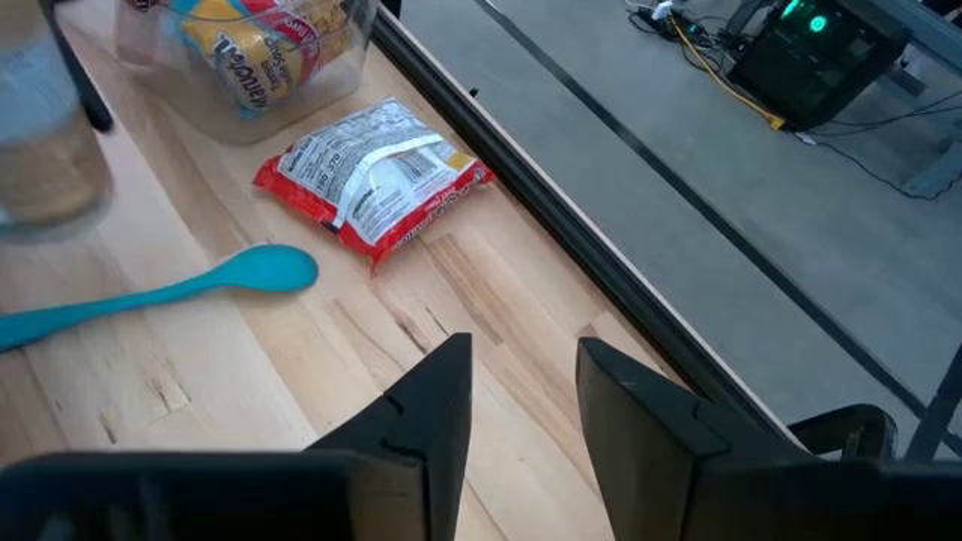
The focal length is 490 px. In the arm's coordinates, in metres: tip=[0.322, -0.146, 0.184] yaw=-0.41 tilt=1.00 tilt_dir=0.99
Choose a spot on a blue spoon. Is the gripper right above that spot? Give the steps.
Blue spoon: pixel (272, 268)
Where the gripper would land: (407, 508)
Error right in the picture ≈ -0.101 m
Error up in the picture ≈ 0.134 m
Picture right, in the arm's axes = (cos(yaw), sin(yaw)) = (cos(-0.41), sin(-0.41)) = (0.917, -0.399)
Picture up, in the arm's axes = (-sin(yaw), cos(yaw)) = (0.399, 0.917)
Move = error right × picture right + error up × picture up = -0.101 × (0.917, -0.399) + 0.134 × (0.399, 0.917) = (-0.039, 0.163) m
Target = tip + move = (0.322, -0.146) + (-0.039, 0.163) = (0.283, 0.017) m
Length of the move = √((-0.039)² + 0.163²) = 0.168 m
Lined up (within 0.02 m)? 0.168 ≥ 0.02, so no
